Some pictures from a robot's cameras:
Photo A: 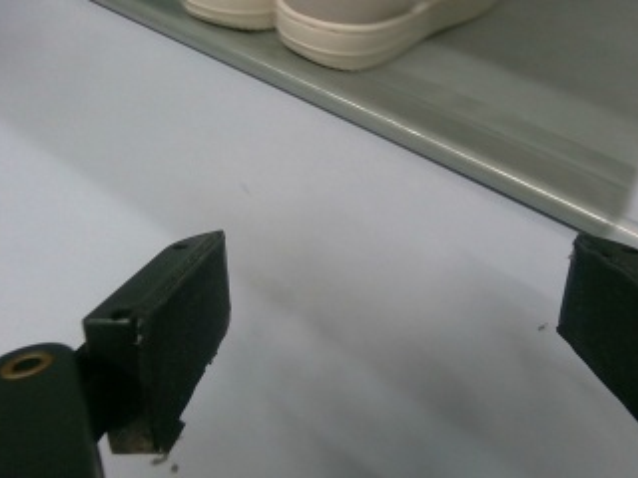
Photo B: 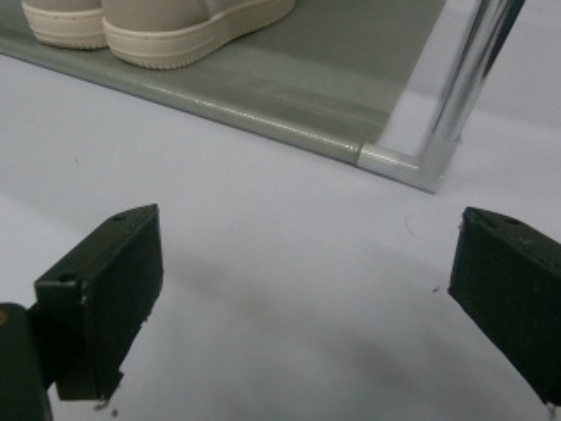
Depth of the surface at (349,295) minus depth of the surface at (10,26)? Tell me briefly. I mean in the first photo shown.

My estimate is -90 millimetres.

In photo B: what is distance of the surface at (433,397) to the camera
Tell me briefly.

That's 111 millimetres.

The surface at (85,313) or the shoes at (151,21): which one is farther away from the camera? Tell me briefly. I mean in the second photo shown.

Looks like the shoes at (151,21).

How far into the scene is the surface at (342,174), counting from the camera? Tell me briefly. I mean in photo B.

It's about 171 millimetres away.

